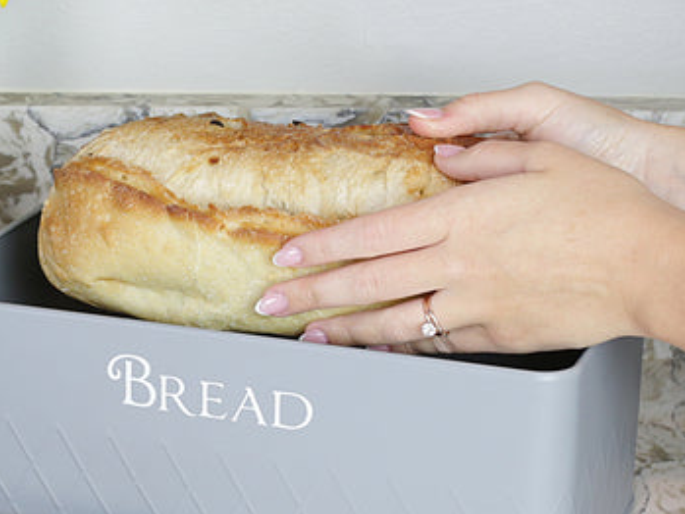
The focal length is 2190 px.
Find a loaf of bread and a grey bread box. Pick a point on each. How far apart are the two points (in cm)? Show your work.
Loaf of bread: pixel (214, 212), depth ≈ 98.6 cm
Grey bread box: pixel (273, 446), depth ≈ 95.9 cm
Offset in the image plane ≈ 10.6 cm
Depth offset = 98.6 - 95.9 = 2.7 cm
Total distance = sqrt(offset in the image plane^2 + depth offset^2) = sqrt(10.6^2 + 2.7^2) = 10.9 cm
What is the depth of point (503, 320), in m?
0.947
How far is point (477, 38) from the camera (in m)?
1.180
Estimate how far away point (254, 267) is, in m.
0.979
